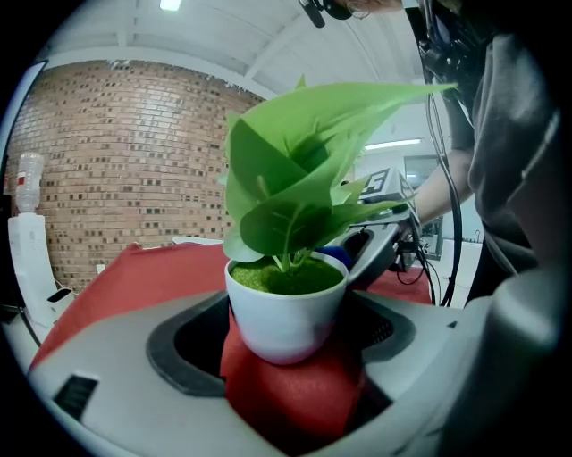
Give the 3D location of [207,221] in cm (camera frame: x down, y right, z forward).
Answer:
(-4.0, -85.2, 133.7)

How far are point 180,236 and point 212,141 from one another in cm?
107.4

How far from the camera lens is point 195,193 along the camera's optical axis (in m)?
1.22

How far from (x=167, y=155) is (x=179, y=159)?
0.404 ft

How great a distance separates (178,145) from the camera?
103.0cm

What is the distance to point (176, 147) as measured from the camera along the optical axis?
1023 mm

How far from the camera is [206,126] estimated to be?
1185 mm

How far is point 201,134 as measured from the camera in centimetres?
116.5

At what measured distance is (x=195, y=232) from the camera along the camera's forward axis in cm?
125.4

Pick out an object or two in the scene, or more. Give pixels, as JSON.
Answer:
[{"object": "white flower pot", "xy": [286, 313]}]

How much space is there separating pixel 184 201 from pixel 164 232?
367mm

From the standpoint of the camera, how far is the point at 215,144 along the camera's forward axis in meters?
1.29

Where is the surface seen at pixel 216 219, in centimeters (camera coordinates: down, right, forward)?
(-7.0, -77.9, 140.2)

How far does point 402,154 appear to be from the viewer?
10.228ft

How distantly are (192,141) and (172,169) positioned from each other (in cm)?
36.3
